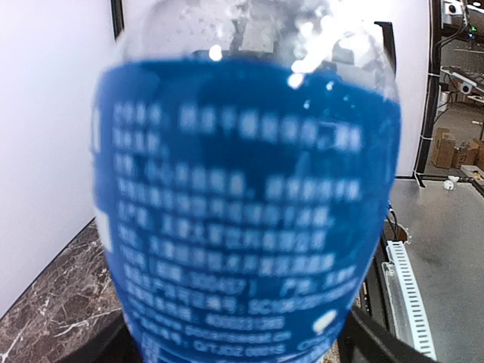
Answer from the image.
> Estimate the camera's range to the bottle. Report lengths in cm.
It's about 4.7 cm away.
